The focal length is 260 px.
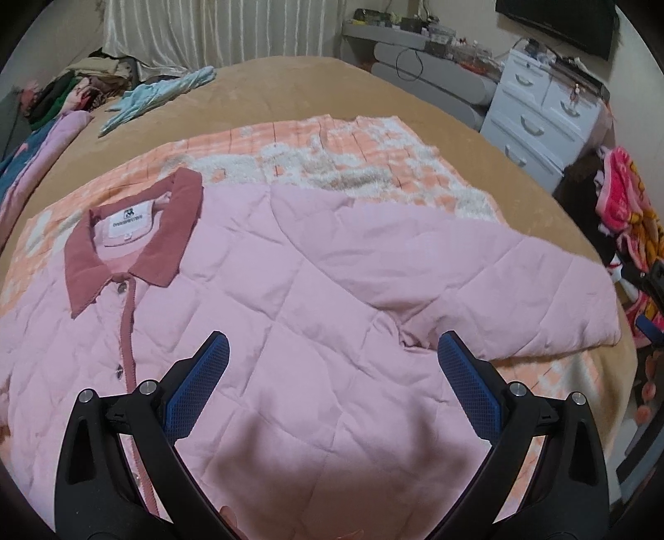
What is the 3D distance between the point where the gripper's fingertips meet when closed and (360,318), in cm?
6.8

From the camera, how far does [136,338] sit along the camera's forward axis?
0.584 ft

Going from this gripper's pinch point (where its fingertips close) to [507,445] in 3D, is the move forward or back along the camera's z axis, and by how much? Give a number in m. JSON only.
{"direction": "back", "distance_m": 0.089}

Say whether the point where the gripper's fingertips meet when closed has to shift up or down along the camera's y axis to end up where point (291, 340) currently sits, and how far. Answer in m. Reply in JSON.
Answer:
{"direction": "down", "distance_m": 0.023}

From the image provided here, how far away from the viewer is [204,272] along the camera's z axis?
0.731 feet

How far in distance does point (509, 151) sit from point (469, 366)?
1.339 m

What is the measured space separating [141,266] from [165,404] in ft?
0.743

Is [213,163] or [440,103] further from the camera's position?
[440,103]

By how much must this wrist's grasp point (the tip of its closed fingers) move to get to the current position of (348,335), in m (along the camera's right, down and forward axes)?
(0.013, 0.018, 0.057)

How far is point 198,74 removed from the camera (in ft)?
2.357

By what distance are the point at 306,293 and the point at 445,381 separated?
5.25 inches

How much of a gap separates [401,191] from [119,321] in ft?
1.219

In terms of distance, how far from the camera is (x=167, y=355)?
17.4 centimetres

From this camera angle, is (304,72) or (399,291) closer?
(399,291)

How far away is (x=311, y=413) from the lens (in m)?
0.157

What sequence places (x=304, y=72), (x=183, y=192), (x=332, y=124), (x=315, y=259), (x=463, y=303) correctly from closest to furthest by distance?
1. (x=463, y=303)
2. (x=315, y=259)
3. (x=183, y=192)
4. (x=332, y=124)
5. (x=304, y=72)

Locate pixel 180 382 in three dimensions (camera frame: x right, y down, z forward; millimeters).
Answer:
(-51, 40, 69)

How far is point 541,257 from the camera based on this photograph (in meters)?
0.251

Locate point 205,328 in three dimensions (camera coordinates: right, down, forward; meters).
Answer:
(-0.106, 0.053, 0.191)

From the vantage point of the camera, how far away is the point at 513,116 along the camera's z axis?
0.842m

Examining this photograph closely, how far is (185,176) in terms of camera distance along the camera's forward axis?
0.934 feet

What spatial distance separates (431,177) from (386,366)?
0.303 metres

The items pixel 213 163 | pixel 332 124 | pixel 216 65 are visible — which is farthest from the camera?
pixel 216 65

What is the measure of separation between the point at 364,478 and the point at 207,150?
0.484 m

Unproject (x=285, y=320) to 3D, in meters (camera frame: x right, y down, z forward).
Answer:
(-0.037, 0.044, 0.198)

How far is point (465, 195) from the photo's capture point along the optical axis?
0.342 meters
